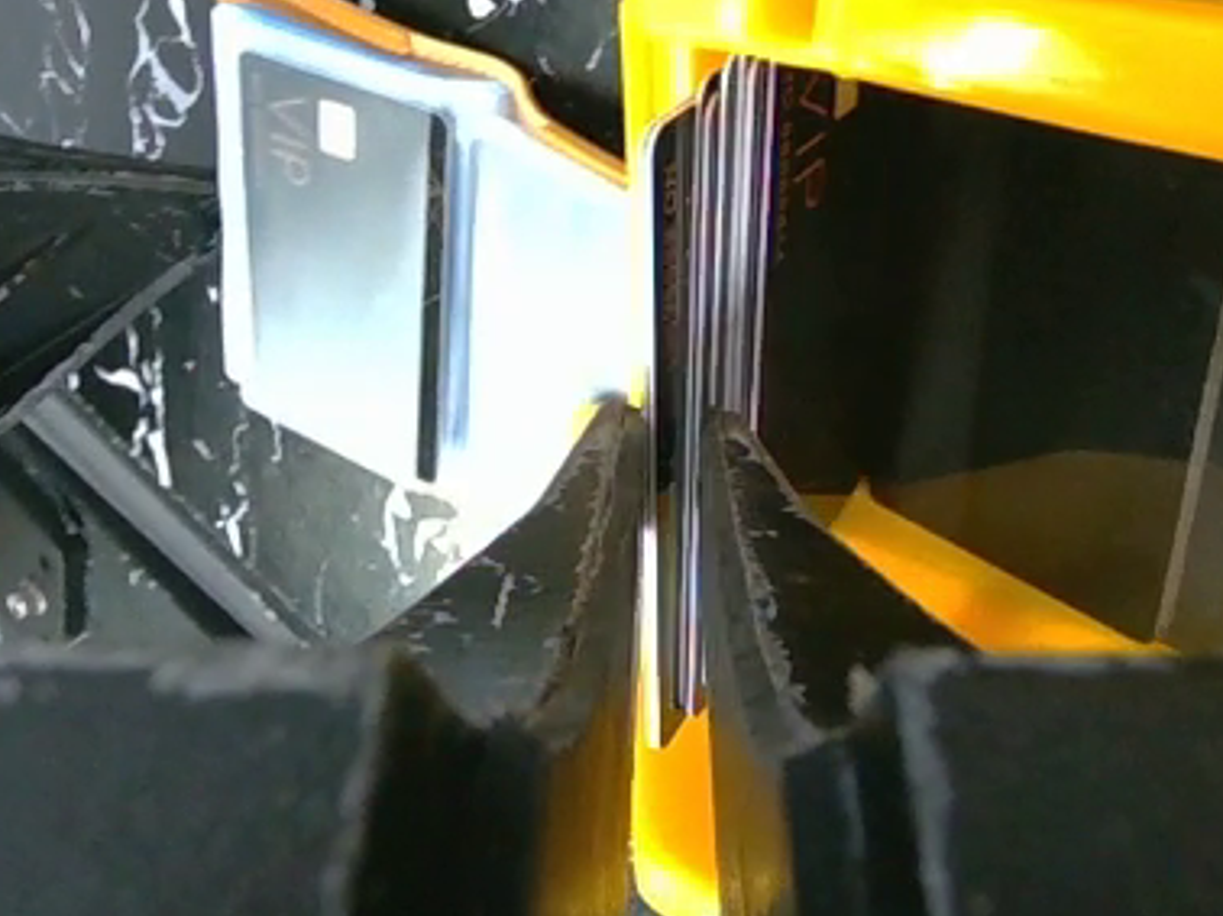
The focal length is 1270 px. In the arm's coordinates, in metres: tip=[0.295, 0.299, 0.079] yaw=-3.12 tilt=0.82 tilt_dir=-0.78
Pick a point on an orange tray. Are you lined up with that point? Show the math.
Orange tray: pixel (1195, 82)
Going straight down, the gripper lands at: (674, 440)
Gap right in the picture ≈ 0.056 m
Gap up in the picture ≈ 0.049 m
Picture right, in the arm's axes = (cos(yaw), sin(yaw)) = (cos(-3.12), sin(-3.12)) = (-1.000, -0.022)
Picture up, in the arm's axes = (-sin(yaw), cos(yaw)) = (0.022, -1.000)
Move = gap right · picture right + gap up · picture up = 0.056 · (-1.000, -0.022) + 0.049 · (0.022, -1.000) = (-0.055, -0.050) m
Goal = tip + move = (0.295, 0.299) + (-0.055, -0.050) = (0.240, 0.249) m
Distance to move = √((-0.055)² + (-0.050)²) = 0.074 m
Lined up (within 0.02 m)? 0.074 ≥ 0.02, so no
